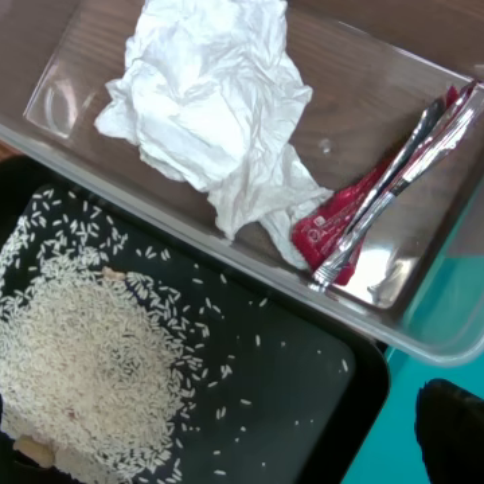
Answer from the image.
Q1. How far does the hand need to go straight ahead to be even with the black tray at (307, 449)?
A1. The black tray: 11.9 centimetres.

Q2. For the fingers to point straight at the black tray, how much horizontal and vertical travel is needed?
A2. Shift it 6.1 centimetres to the right and 16.6 centimetres down.

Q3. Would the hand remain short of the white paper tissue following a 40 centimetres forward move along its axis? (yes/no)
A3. no

